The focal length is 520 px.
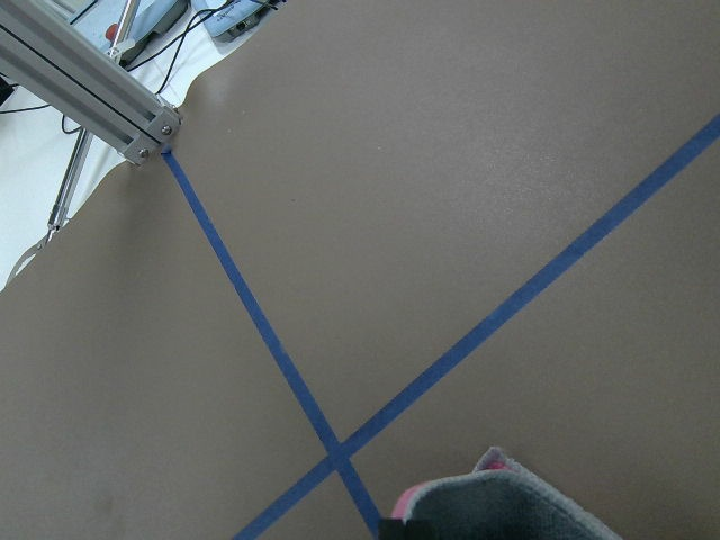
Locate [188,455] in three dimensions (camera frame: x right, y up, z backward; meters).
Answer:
(-0.122, -0.133, -0.369)

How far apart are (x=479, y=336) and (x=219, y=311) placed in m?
0.21

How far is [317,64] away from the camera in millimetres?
463

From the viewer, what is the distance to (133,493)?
37.9cm

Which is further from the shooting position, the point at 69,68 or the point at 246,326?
the point at 69,68

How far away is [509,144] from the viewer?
0.34 metres

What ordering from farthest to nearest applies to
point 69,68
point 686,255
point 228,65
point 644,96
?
point 228,65 > point 69,68 > point 644,96 > point 686,255

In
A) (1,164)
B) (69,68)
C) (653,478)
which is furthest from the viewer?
(1,164)

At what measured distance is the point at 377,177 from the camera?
0.38m

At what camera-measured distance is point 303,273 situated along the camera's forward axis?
38.2 cm

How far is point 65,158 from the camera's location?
2.682 feet

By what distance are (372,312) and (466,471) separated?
0.11 m

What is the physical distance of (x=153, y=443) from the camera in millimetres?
388

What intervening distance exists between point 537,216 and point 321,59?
0.26 meters

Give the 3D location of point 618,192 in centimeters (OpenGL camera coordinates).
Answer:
(14.7, 4.3, -29.6)

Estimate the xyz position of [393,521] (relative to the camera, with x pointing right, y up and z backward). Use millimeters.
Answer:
(10, -78, -160)

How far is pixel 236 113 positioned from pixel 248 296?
0.20m

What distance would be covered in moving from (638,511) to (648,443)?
3.1cm

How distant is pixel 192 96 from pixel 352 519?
0.43 meters

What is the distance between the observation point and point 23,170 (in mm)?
876

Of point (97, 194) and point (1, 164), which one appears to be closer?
point (97, 194)

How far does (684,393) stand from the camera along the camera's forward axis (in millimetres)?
245

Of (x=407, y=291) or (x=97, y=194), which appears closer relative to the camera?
(x=407, y=291)
